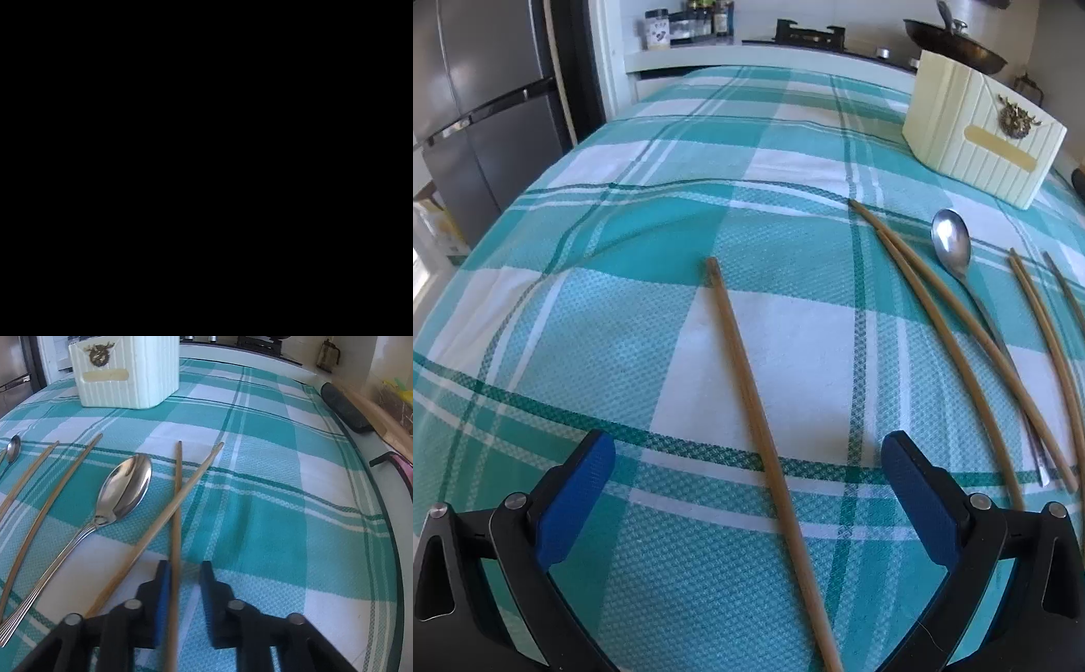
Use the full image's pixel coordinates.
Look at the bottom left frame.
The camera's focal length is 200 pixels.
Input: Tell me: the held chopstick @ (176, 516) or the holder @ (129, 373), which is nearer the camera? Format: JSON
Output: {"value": "held chopstick"}
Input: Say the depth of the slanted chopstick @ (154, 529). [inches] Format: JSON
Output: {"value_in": 5.3}
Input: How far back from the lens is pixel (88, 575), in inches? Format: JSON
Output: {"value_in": 4.3}
